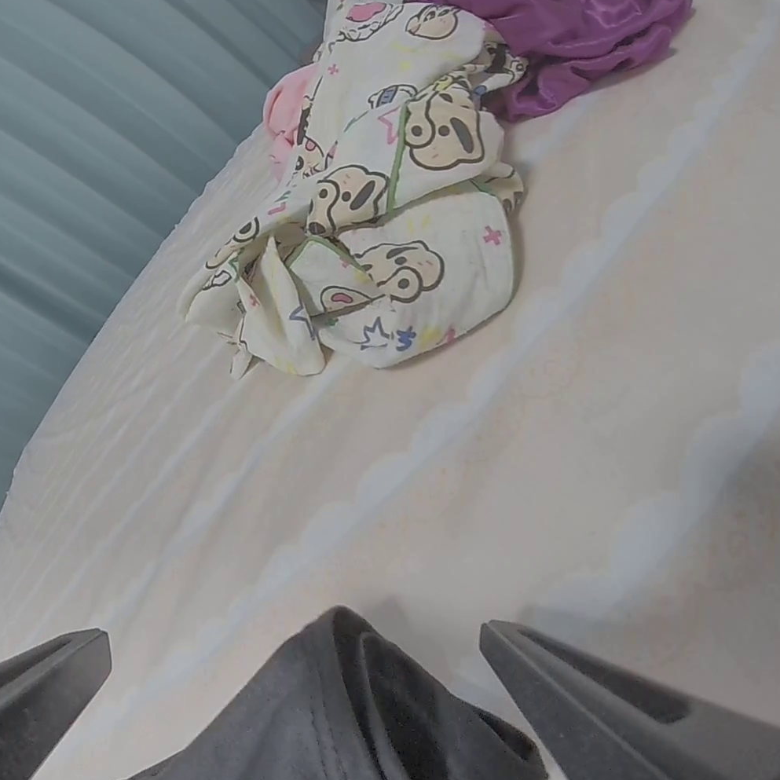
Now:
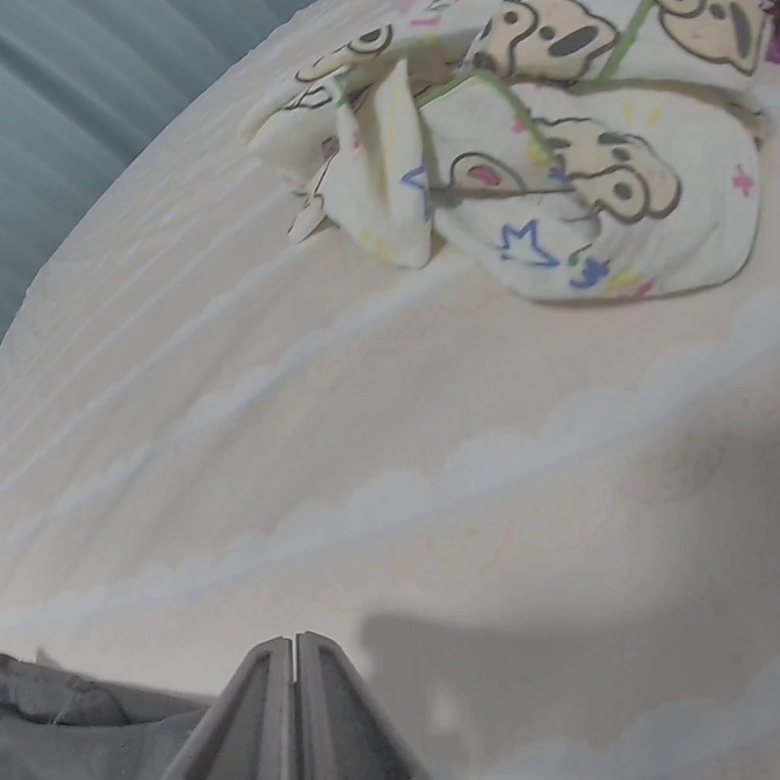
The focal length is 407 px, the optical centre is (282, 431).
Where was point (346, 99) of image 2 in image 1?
[241, 274]
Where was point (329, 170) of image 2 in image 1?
[244, 323]
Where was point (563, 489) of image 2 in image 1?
[431, 475]
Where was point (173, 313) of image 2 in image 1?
[156, 456]
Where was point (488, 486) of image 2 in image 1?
[386, 493]
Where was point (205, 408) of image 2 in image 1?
[194, 517]
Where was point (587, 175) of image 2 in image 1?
[384, 281]
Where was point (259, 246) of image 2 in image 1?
[212, 388]
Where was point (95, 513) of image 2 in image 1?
[119, 629]
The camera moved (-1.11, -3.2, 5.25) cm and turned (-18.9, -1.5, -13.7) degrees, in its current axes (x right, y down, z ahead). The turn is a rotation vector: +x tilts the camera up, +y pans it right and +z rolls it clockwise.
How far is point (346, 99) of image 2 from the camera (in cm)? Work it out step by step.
In image 1: (241, 274)
Lens distortion: too large to triangulate
Estimated depth ≈ 11.9 cm
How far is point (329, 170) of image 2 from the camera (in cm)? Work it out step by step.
In image 1: (244, 323)
Lens distortion: too large to triangulate
Estimated depth ≈ 15.5 cm
